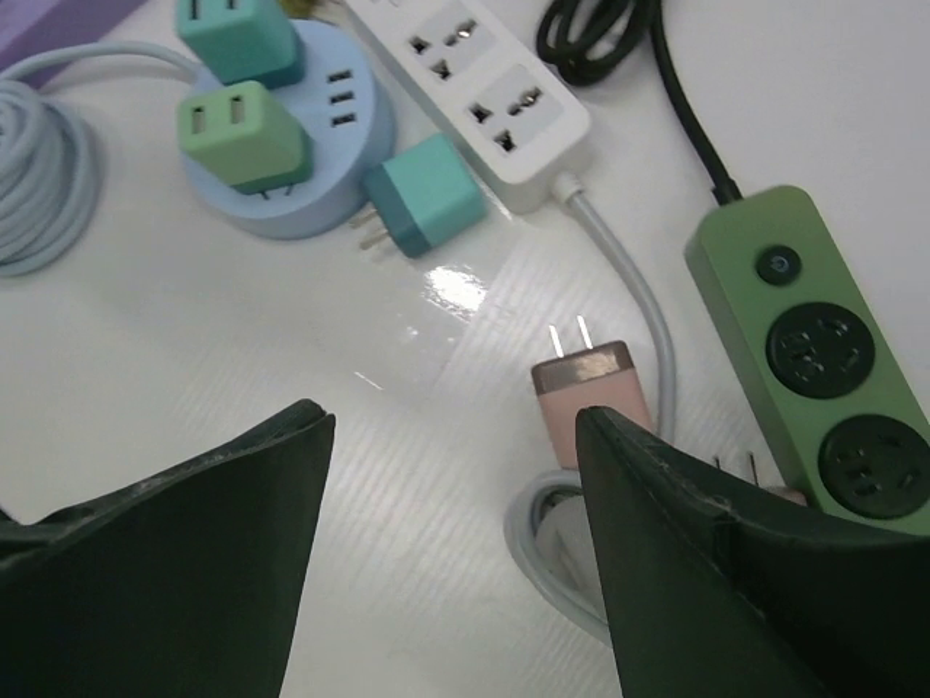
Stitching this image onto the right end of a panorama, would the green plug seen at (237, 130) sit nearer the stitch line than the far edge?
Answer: yes
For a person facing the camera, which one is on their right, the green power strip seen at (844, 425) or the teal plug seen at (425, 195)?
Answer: the teal plug
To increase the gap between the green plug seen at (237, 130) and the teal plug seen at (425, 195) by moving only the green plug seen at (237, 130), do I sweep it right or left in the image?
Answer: left
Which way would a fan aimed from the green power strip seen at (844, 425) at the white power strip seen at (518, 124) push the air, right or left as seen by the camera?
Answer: left
